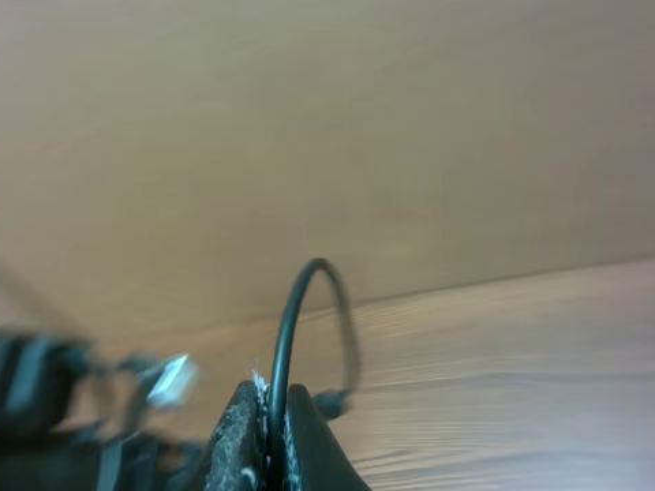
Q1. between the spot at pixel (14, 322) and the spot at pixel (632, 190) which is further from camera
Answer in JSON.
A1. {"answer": "spot at pixel (14, 322)"}

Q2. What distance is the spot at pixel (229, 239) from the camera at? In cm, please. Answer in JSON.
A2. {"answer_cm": 72.6}

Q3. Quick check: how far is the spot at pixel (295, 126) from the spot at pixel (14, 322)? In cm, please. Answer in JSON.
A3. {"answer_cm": 85.0}

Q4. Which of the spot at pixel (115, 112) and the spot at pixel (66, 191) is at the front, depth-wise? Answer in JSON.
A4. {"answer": "spot at pixel (115, 112)"}

